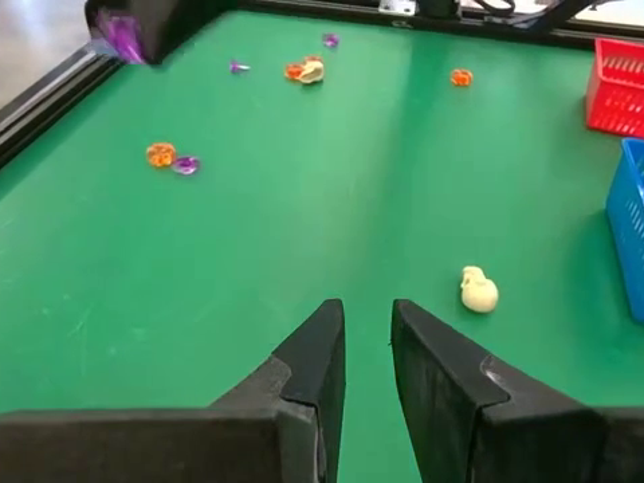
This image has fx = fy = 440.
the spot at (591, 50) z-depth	58.4 cm
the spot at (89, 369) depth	23.4 cm
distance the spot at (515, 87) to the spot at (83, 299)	49.4 cm
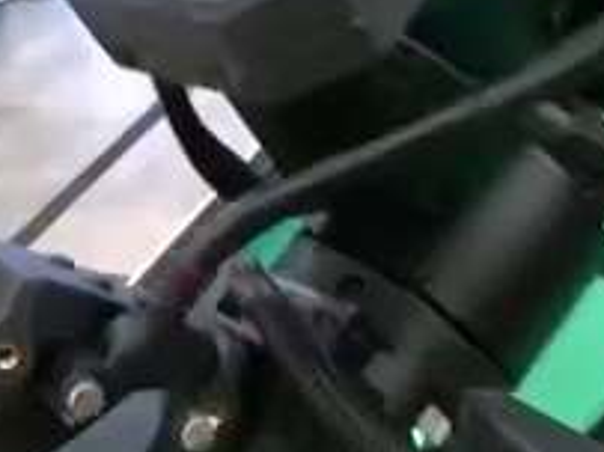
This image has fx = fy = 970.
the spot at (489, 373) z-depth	18.2 cm
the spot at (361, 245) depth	18.6 cm
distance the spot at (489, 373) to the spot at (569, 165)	4.1 cm
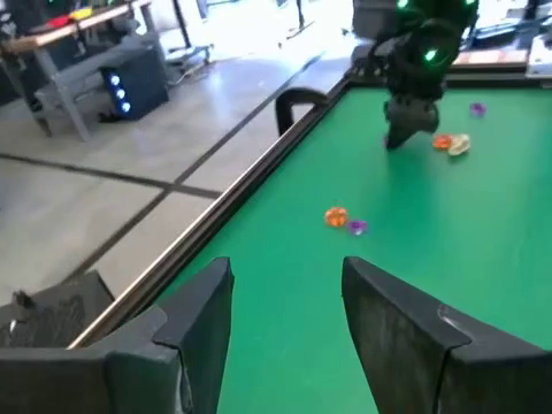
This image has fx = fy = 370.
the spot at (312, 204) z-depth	45.7 cm
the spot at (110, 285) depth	147.5 cm
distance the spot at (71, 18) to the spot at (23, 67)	60.2 cm
